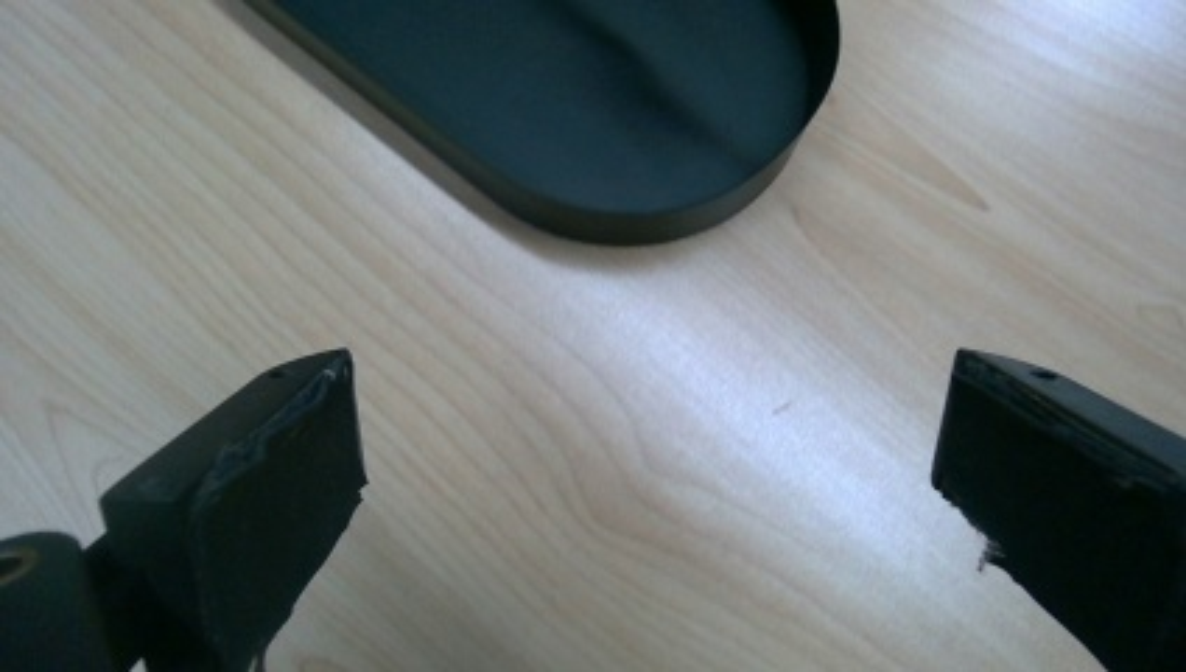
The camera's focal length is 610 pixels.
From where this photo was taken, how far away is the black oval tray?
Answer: 24.2 cm
